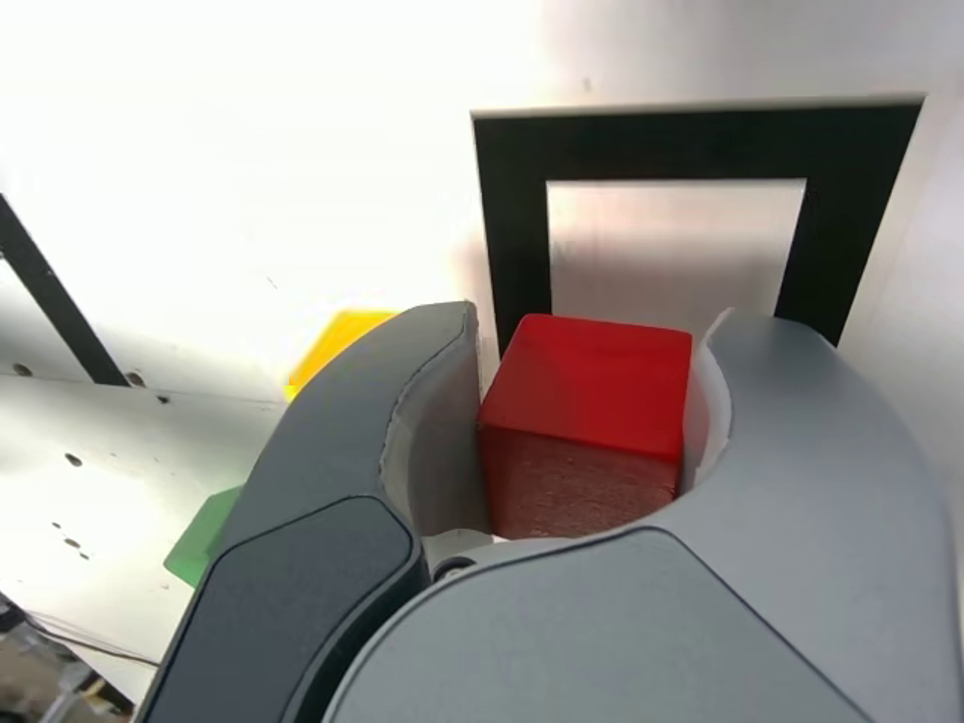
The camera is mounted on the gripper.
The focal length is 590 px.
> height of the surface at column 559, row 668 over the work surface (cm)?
roughly 12.4 centimeters
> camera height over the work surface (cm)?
roughly 14.6 centimeters
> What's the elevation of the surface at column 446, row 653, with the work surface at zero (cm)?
roughly 12.4 centimeters
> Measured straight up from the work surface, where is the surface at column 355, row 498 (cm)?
roughly 10.5 centimeters
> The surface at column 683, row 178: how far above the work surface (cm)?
roughly 0.0 centimeters
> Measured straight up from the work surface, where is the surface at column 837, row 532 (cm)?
roughly 10.4 centimeters
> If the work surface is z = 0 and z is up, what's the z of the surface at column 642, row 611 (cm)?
roughly 11.7 centimeters
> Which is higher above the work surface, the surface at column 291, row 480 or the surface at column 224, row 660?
the surface at column 224, row 660
